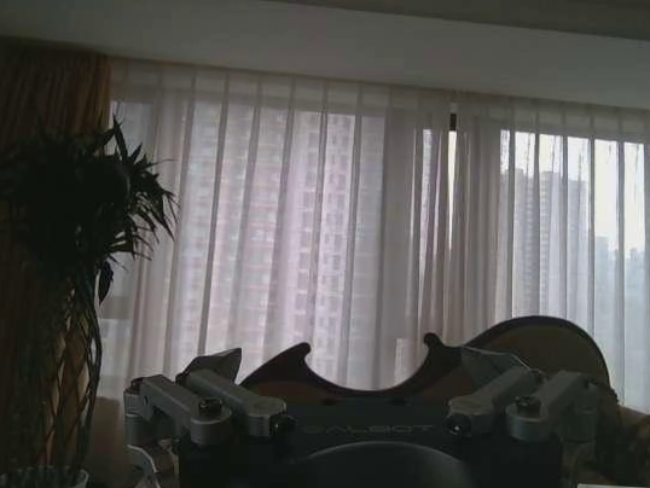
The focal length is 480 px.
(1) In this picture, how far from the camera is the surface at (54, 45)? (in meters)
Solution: 2.47 metres
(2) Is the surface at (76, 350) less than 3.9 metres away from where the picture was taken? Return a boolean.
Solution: true
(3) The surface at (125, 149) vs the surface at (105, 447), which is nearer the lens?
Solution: the surface at (125, 149)
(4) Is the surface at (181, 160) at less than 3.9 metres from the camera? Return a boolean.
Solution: true
